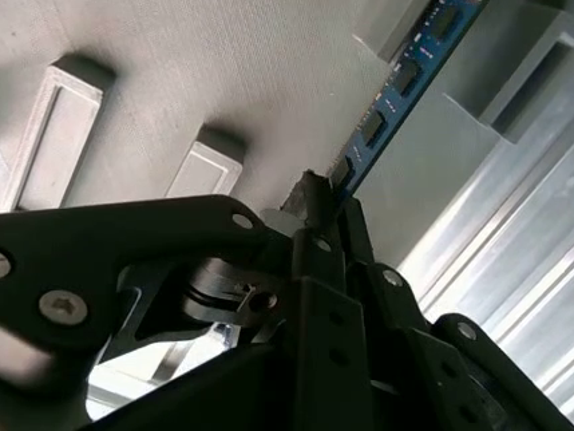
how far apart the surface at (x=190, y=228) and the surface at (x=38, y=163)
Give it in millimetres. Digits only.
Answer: 92
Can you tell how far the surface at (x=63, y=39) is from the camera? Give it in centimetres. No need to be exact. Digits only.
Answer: 16
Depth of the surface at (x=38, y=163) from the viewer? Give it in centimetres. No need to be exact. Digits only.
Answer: 17
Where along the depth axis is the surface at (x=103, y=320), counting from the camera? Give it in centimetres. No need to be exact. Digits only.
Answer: 8
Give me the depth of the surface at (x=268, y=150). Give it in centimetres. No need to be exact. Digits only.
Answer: 18
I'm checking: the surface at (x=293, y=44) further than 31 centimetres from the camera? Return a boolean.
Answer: False
